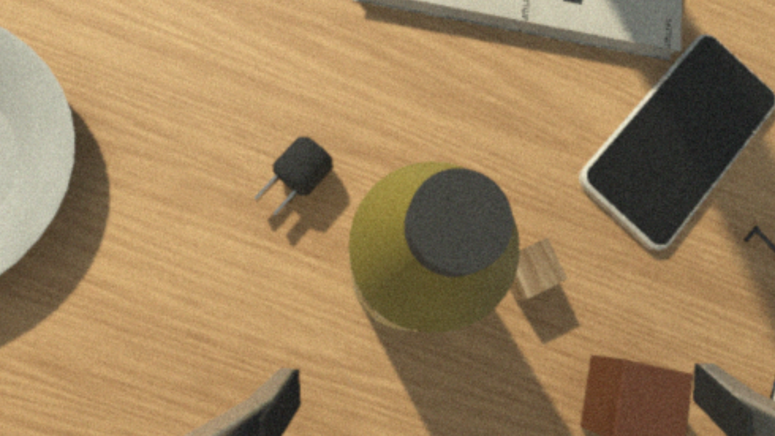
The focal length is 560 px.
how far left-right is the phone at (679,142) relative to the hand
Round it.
About 5 inches right, I think.
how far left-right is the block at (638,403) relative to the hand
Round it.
About 3 inches right, I think.
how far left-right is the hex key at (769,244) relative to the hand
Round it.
About 7 inches right, I think.
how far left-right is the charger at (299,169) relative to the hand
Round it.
About 4 inches left, I think.
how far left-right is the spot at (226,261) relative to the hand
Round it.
About 5 inches left, I think.
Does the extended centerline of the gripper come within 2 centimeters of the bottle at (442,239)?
No.
